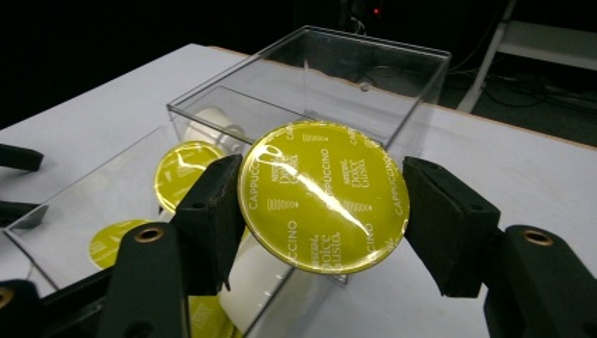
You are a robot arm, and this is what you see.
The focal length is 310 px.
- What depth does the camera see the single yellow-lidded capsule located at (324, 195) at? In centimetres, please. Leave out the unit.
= 8.8
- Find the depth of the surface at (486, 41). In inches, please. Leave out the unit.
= 63.2
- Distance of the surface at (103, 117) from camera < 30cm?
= No
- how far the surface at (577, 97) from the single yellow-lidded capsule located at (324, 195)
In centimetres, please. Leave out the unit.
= 212.4
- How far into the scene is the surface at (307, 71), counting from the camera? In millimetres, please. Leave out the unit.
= 359
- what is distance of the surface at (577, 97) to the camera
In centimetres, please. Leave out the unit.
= 158.9
